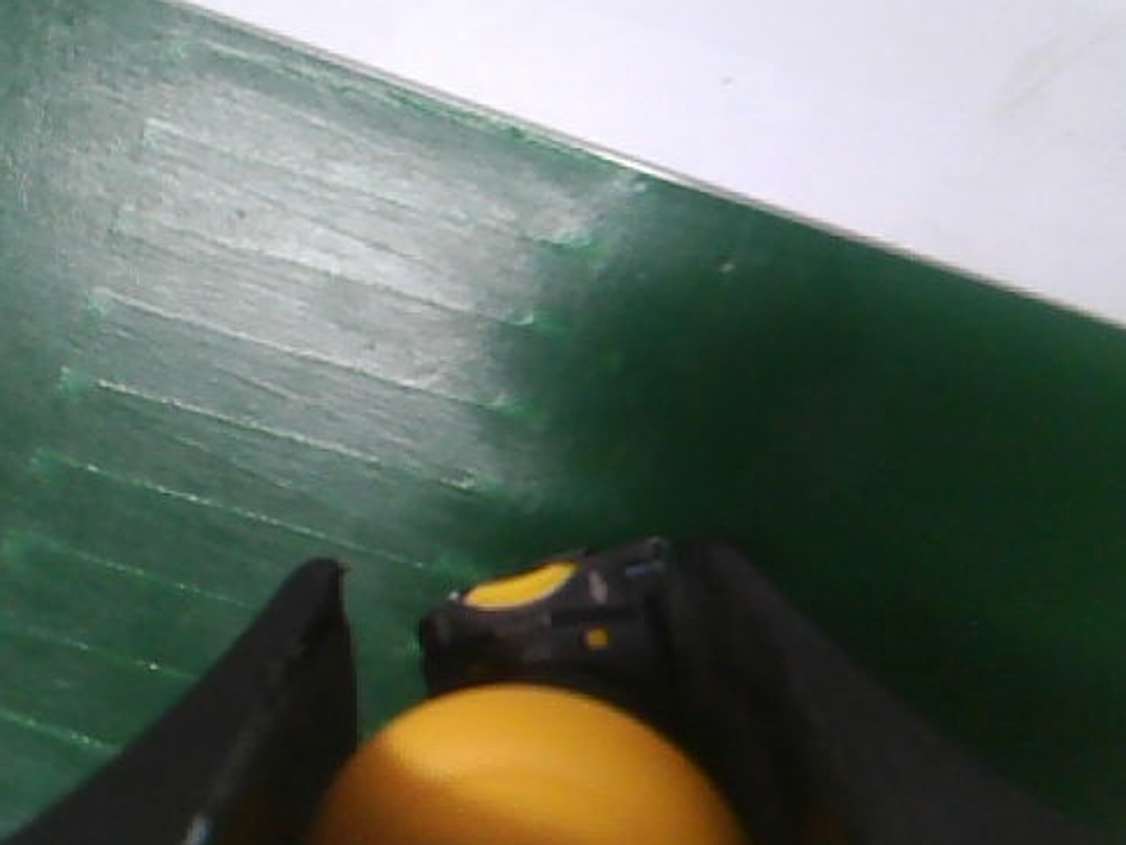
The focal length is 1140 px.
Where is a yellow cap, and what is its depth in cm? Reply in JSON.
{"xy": [501, 799], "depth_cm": 8.4}
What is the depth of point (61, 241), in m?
0.195
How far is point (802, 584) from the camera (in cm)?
18.4
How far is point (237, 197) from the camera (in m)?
0.192
